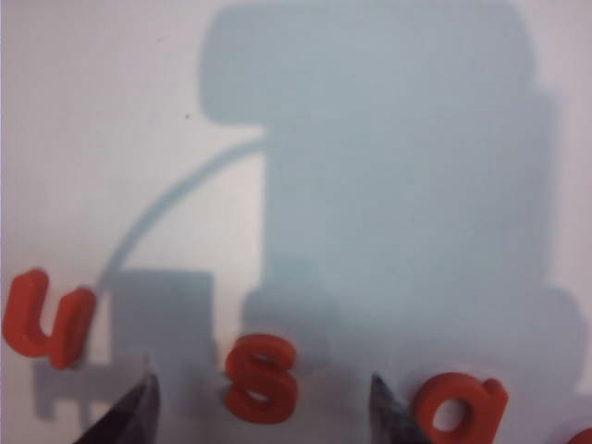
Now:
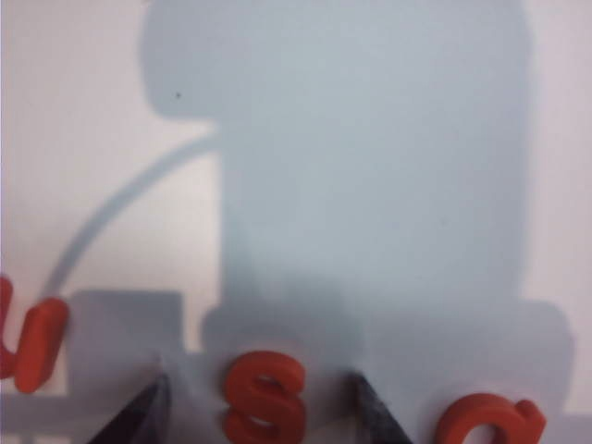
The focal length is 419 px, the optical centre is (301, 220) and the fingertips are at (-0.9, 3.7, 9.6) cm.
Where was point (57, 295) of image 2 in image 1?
[87, 284]
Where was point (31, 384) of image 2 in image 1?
[63, 362]
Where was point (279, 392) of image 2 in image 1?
[272, 369]
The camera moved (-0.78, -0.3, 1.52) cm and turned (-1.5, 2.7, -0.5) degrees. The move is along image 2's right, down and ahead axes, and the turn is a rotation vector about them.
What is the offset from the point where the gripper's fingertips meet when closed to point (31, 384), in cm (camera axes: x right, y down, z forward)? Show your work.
Same point in image 1: (63, 362)
Lens distortion: small
With the camera's turn undone = (63, 362) rotated by (1.5, -2.7, 0.5) degrees = (37, 352)
Disparity in y = 352 - 384 = -32 px
Pixels from centre = 352 - 220 = 132 px
Depth = (focal length · move down - pixels from centre · move ahead) / disparity = (419 · (-0.3) - 132 · 1.52) / (-32) = (-125.7 - 200.64) / (-32) = -326.34 / (-32) = 10.2 cm
Right of the camera = (x - centre x) · depth / focal length = (31 - 301) · 10.2 / 419 = -6.6 cm
Down from the camera = (y - centre y) · depth / focal length = (384 - 220) · 10.2 / 419 = 4.0 cm
From the fingertips = (right, down, depth) - fingertips = (-6.6, 4.0, 10.2) - (-0.9, 3.7, 9.6) = (-5.7, 0.3, 0.6) cm
Between the fingers? no
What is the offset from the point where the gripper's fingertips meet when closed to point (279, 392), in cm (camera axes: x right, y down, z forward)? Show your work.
Same point in image 1: (272, 369)
Lens distortion: small
With the camera's turn undone = (272, 369) rotated by (1.5, -2.7, 0.5) degrees = (251, 357)
Disparity in y = 357 - 392 = -35 px
Pixels from centre = 357 - 220 = 137 px
Depth = (focal length · move down - pixels from centre · move ahead) / disparity = (419 · (-0.3) - 137 · 1.52) / (-35) = (-125.7 - 208.24) / (-35) = -333.94 / (-35) = 9.5 cm
Right of the camera = (x - centre x) · depth / focal length = (279 - 301) · 9.5 / 419 = -0.5 cm
Down from the camera = (y - centre y) · depth / focal length = (392 - 220) · 9.5 / 419 = 3.9 cm
From the fingertips = (right, down, depth) - fingertips = (-0.5, 3.9, 9.5) - (-0.9, 3.7, 9.6) = (0.4, 0.2, -0.1) cm
Between the fingers? yes
